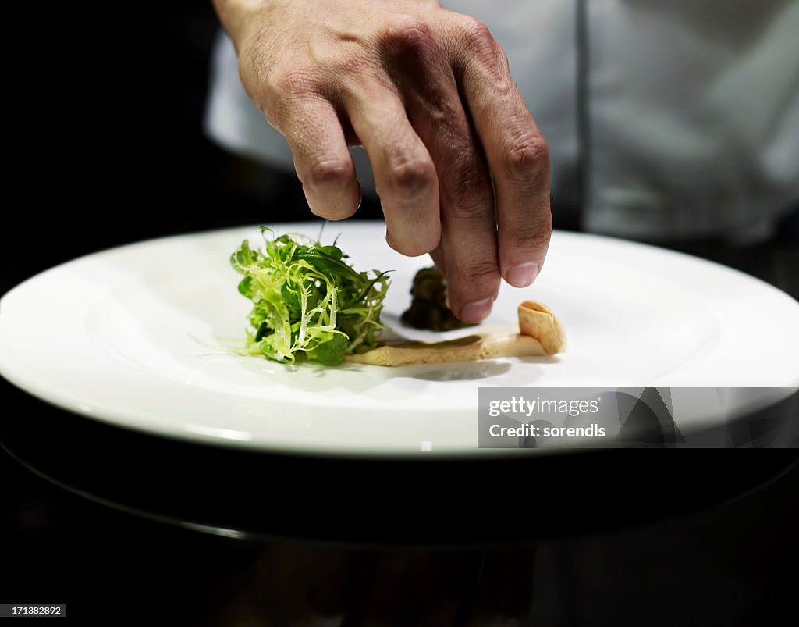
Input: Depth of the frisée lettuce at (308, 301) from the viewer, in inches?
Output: Roughly 16.0 in.
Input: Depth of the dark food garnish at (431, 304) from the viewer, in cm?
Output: Approximately 45.3 cm.
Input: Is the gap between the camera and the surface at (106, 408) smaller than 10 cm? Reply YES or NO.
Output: NO
